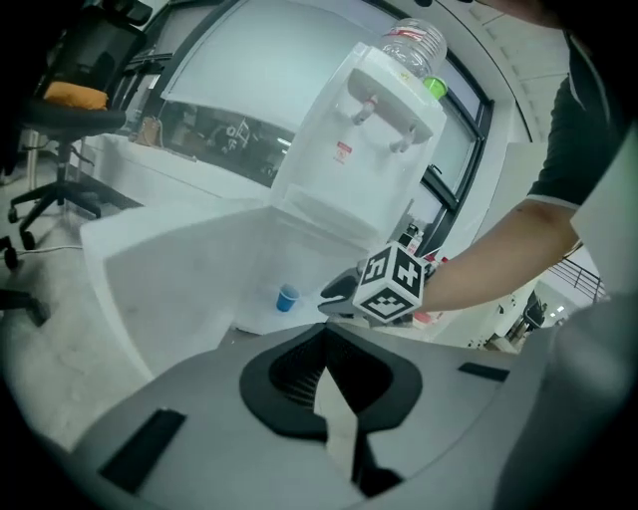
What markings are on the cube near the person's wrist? Its visible faces have black squares with white blocky patterns inside, on a white background.
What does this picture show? A wide-angle view over a gripper shows a person's arm by a white water dispenser in a bright room, with a cube of printed markers near the hand, a small cup and an office chair off to the left.
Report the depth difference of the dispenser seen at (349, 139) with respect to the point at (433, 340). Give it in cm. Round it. About -48cm.
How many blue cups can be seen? Just one.
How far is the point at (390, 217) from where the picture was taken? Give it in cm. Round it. About 35cm.
